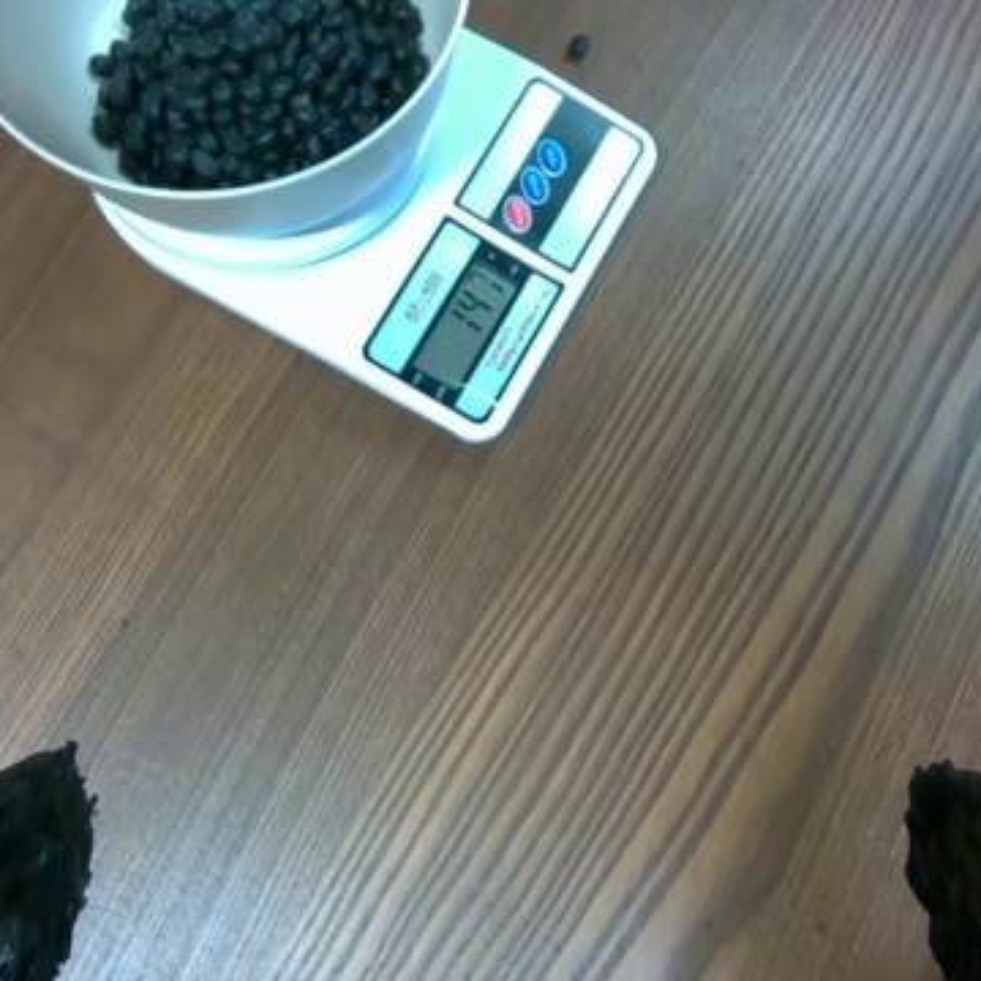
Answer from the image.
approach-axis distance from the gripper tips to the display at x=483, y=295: 28.0 centimeters
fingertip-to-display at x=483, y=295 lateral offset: 1.5 centimeters left
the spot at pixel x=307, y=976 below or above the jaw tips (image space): below
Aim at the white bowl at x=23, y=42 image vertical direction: up
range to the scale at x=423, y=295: 34.6 centimeters
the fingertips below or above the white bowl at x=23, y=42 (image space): below
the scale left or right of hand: left
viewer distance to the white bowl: 29.6 centimeters
